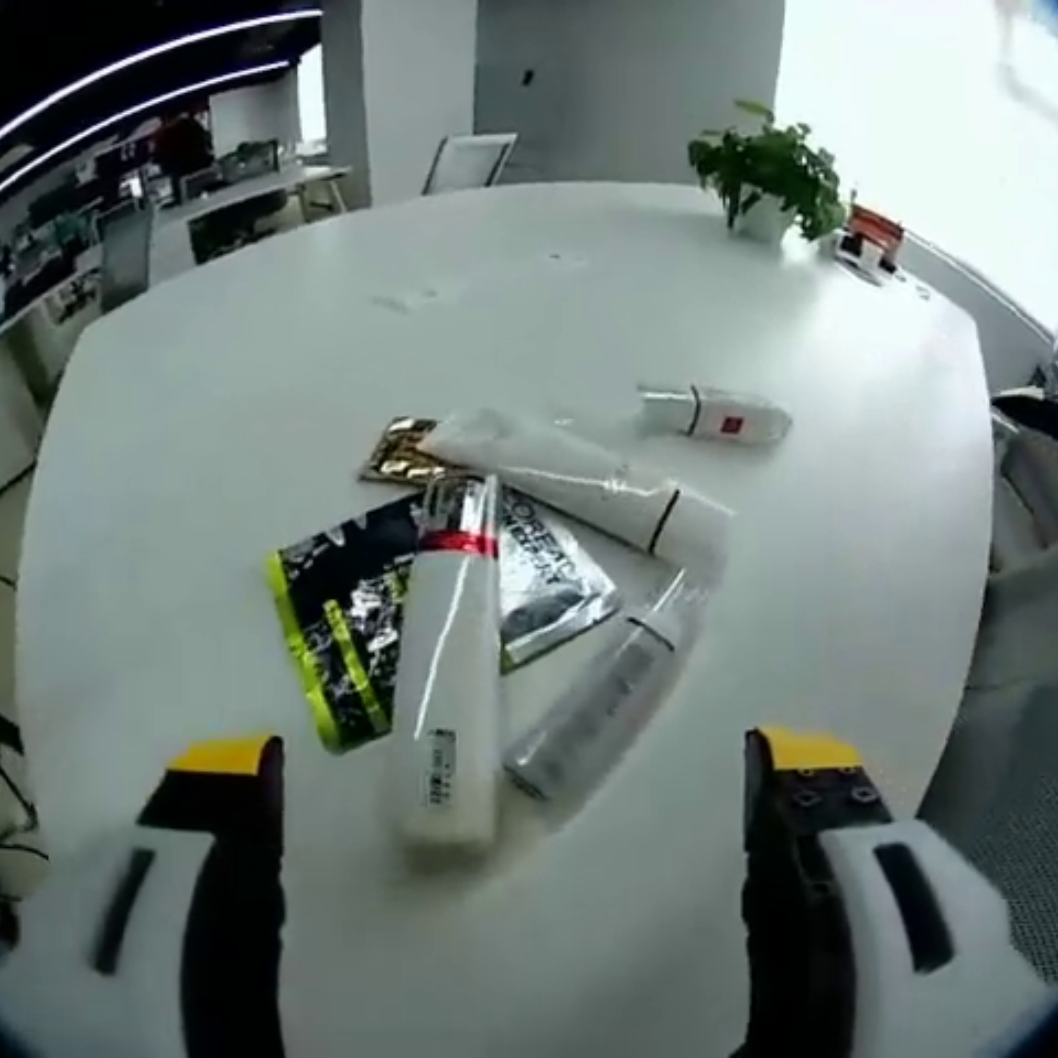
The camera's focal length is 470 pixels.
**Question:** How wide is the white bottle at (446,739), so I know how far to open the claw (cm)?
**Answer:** Somewhere near 3.9cm.

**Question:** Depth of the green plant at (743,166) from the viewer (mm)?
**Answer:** 674mm.

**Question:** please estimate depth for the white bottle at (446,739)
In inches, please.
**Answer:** About 5.9in from the camera.

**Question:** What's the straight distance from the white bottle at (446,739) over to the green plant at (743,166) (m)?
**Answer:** ~1.112m

